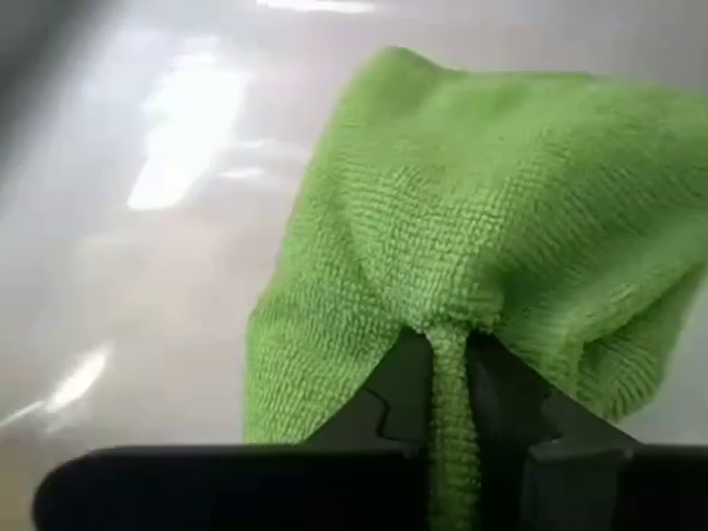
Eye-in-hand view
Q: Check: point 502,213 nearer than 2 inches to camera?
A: No.
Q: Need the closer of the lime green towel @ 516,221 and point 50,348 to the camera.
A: The lime green towel @ 516,221.
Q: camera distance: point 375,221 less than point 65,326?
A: Yes.
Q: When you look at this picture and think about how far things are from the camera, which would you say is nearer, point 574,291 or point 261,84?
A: That's point 574,291.
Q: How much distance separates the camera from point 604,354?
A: Around 4.4 inches.
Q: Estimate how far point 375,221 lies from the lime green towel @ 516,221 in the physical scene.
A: Roughly 1.3 inches.
